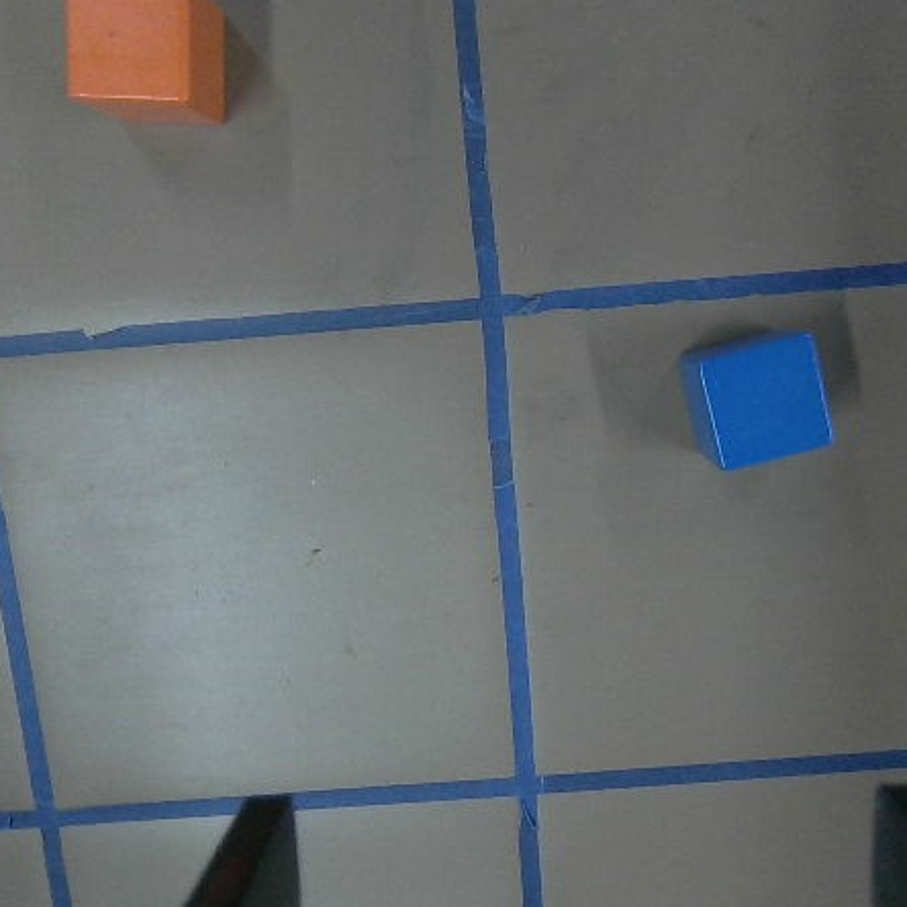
How far is it, along the gripper's heading, from the fingertips to the blue block at (756, 397)? I need it in millimeters. Answer in JSON.
Answer: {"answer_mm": 245}
Give the two-axis move, ignoring depth, that centers the gripper on the blue block at (756, 397). I need it in millimeters. Answer in JSON. Use signs: + is right and up.
Answer: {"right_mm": 91, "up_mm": 61}
